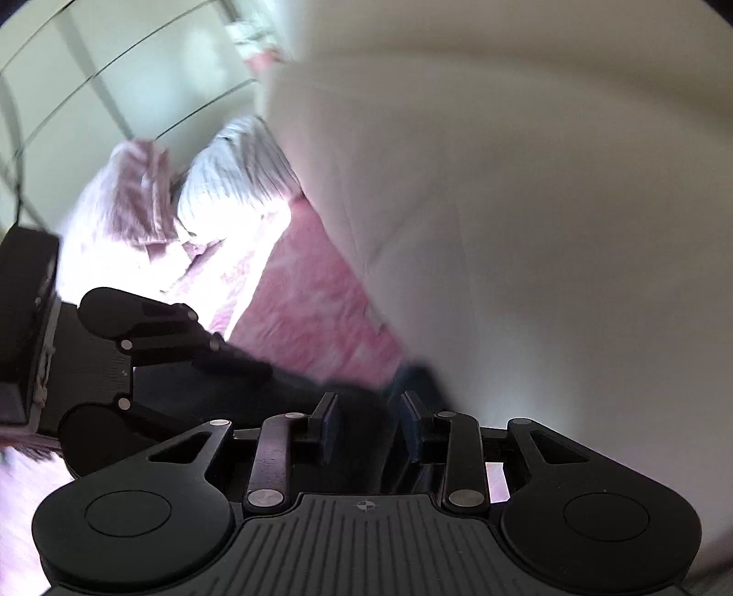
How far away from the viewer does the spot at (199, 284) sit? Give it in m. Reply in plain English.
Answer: The scene depth at the spot at (199, 284) is 0.703m.
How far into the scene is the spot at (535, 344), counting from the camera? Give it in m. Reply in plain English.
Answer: Measured from the camera, the spot at (535, 344) is 0.196m away.
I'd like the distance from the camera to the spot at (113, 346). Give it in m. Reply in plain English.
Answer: From the lens, the spot at (113, 346) is about 0.156m away.
